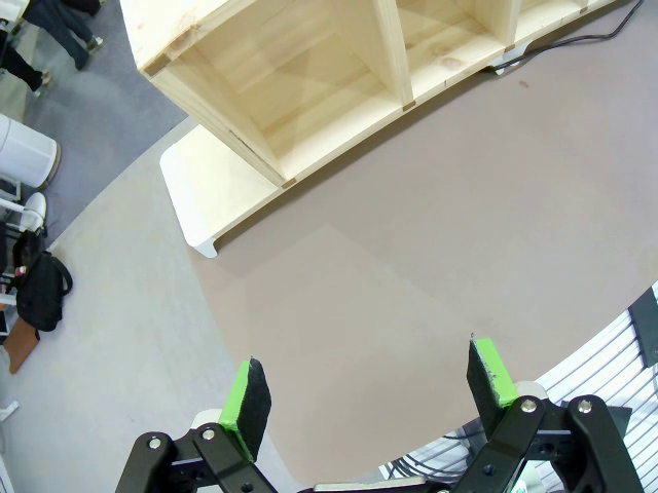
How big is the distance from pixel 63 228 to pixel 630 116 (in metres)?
2.585

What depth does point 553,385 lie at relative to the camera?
520 mm

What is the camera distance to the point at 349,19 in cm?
40.1

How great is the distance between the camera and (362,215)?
0.523m

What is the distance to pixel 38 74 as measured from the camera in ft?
7.351

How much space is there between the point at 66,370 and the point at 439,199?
7.126 feet

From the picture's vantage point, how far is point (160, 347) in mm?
1509

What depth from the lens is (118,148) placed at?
1839 millimetres

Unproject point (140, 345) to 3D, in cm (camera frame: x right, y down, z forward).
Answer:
(-87.7, 43.5, 154.6)

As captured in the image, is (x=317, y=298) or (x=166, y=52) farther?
(x=317, y=298)

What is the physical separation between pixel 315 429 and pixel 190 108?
0.436 meters

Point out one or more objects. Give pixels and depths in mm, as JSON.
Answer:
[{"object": "bare brown table mat", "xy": [410, 257], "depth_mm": 493}]

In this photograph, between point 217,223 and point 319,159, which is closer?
point 319,159

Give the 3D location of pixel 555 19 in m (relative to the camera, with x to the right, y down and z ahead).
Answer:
(0.347, -0.357, 0.413)

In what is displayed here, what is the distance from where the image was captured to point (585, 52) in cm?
46.0

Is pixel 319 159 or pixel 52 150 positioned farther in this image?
pixel 52 150

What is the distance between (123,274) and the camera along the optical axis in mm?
1647

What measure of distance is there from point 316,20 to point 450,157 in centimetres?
28.0
